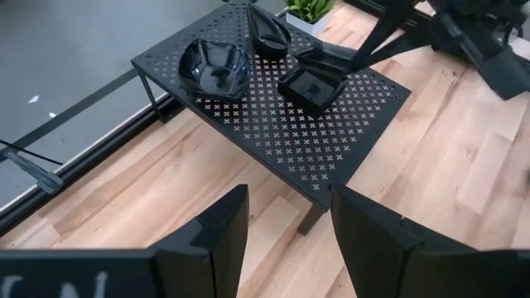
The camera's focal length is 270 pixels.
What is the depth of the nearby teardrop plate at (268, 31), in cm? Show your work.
Physical size ≈ 5.1 cm
Edges: (250, 33), (286, 29)
Size in pixels = √((286 − 250)² + (33 − 29)²) = 36 px
Distance from the camera = focal length × physical size / size in pixels = 270 × 5.1 / 36 = 38.2 cm
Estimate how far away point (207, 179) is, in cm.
42.6
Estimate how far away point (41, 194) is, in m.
0.378
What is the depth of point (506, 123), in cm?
52.4
